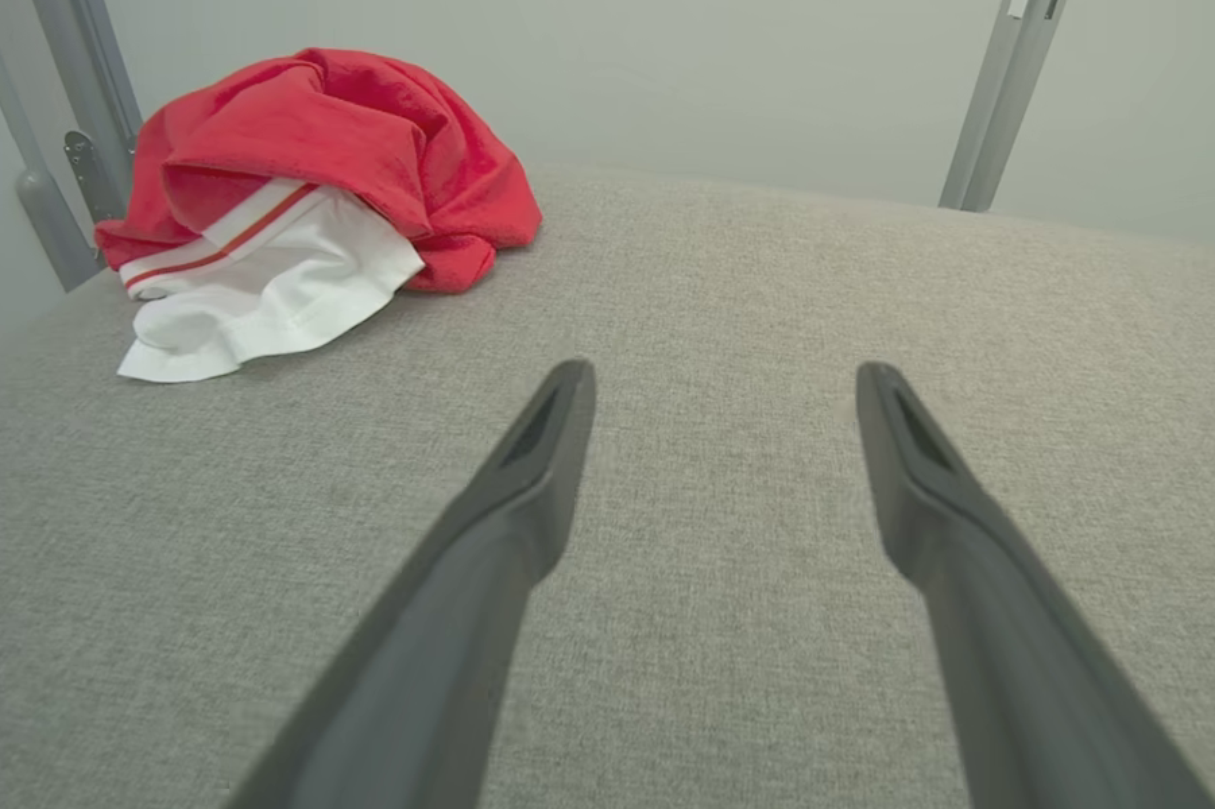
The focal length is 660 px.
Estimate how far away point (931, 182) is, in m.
0.757
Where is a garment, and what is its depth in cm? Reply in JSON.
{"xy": [312, 153], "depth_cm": 23.2}
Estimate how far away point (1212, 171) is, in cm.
76.3
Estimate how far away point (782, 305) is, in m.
0.311
